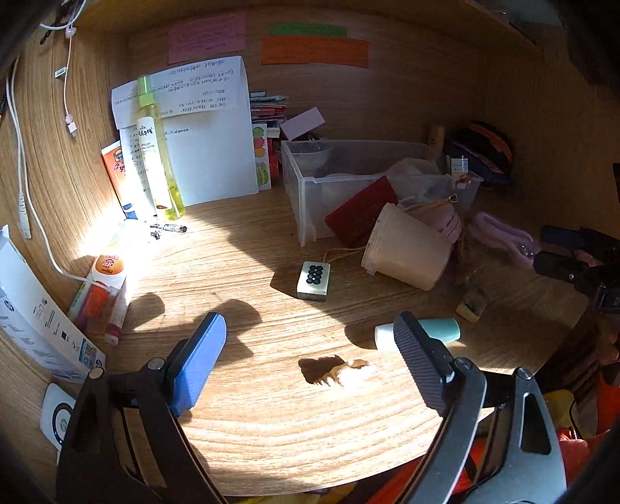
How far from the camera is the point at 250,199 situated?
35.1 cm

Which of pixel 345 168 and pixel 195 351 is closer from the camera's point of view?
pixel 195 351

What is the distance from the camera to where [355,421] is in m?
0.121

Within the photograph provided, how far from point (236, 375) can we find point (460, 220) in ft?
0.832

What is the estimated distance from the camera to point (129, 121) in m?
0.231

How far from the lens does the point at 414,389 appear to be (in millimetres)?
134

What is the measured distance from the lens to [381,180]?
22.3 cm

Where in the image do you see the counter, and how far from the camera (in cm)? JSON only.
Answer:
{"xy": [271, 419], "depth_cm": 12.3}

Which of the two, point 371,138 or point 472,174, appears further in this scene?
point 371,138

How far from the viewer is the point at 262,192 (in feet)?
1.209

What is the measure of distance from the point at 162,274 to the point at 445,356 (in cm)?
26.2

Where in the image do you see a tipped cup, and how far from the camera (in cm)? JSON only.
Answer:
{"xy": [407, 252], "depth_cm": 17.8}

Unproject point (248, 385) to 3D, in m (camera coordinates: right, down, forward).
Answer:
(-0.042, 0.093, 0.142)

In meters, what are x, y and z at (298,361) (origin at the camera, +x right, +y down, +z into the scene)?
(-0.008, 0.079, 0.158)

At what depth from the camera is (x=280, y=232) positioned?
0.925ft

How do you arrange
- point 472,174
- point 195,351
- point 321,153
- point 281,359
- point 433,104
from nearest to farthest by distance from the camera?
point 195,351
point 281,359
point 472,174
point 321,153
point 433,104

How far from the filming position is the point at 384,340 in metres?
0.157

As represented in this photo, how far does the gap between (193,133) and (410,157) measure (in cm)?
36.2

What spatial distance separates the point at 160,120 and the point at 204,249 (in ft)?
0.613

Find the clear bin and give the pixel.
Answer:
(306, 186)
